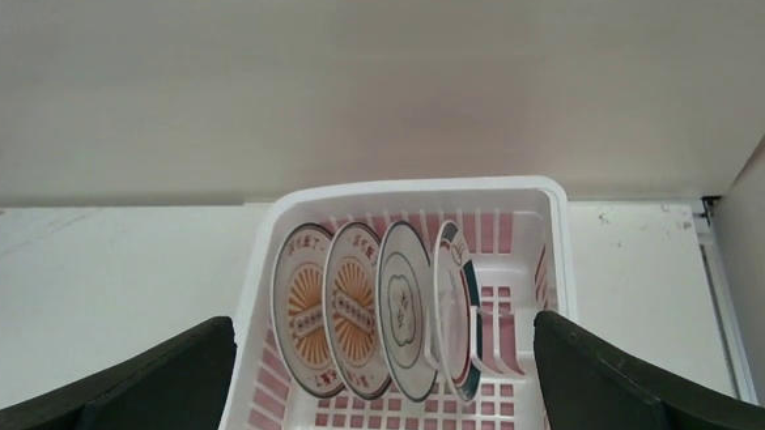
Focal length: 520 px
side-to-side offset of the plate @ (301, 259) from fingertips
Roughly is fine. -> 95 millimeters left
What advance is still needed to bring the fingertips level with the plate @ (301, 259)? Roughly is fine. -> 254 millimeters
